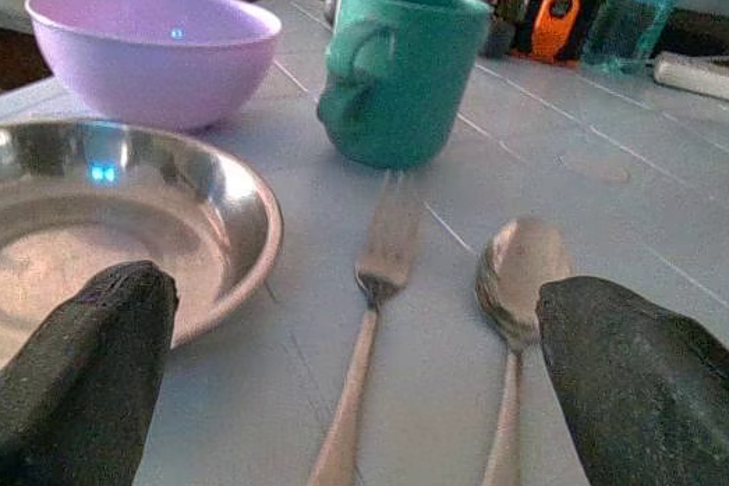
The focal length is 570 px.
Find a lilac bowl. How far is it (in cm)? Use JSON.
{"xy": [152, 56], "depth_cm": 26.9}
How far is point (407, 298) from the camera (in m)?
0.237
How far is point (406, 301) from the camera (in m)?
0.235
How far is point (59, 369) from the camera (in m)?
0.065
